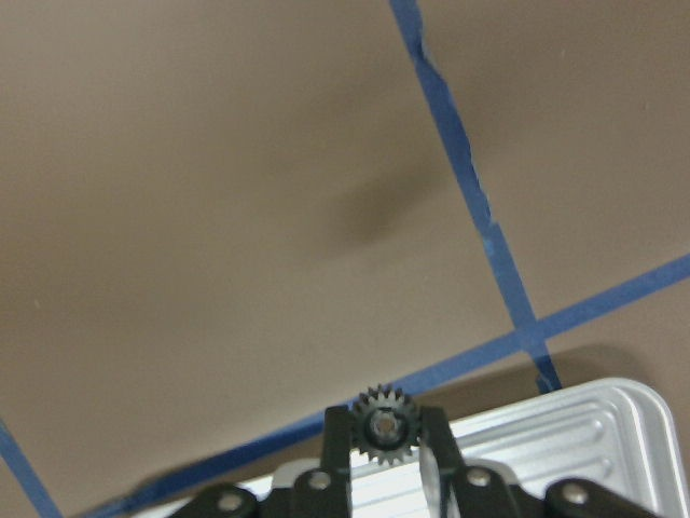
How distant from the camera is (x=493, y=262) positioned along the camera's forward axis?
0.215 meters

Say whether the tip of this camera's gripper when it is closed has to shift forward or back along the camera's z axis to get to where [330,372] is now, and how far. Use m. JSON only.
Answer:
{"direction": "forward", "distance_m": 0.064}

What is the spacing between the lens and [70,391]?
22.8cm

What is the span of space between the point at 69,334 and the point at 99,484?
0.075m

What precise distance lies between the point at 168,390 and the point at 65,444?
0.058 m

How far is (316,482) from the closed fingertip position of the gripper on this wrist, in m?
0.050

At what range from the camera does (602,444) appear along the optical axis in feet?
0.747

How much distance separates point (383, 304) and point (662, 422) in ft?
0.429

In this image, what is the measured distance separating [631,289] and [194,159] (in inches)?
7.63

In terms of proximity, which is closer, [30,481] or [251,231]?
[251,231]

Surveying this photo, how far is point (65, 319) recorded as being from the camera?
22.1 cm

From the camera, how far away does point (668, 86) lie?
200 mm

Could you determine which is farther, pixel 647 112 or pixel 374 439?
pixel 647 112

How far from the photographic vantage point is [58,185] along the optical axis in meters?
0.210

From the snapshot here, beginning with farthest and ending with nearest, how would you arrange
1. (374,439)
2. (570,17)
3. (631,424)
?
(631,424), (570,17), (374,439)

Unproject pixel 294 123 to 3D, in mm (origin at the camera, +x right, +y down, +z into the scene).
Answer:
(-21, -55, 204)

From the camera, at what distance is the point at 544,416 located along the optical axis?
0.225 meters

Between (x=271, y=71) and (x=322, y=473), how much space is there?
6.00 inches

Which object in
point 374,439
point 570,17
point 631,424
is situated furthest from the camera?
point 631,424

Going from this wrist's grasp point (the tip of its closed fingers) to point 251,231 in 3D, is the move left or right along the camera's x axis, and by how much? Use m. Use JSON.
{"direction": "left", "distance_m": 0.052}

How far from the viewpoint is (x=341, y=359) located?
0.732 ft

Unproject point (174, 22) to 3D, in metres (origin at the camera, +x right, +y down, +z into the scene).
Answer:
(-0.068, -0.093, 0.197)

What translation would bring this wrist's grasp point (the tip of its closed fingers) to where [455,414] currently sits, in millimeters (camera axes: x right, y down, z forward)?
(37, 13, 67)

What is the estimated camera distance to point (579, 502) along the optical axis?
10.2cm

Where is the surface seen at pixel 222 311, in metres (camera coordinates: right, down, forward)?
(-0.055, 0.023, 0.220)

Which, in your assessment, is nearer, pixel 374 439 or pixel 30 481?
pixel 374 439
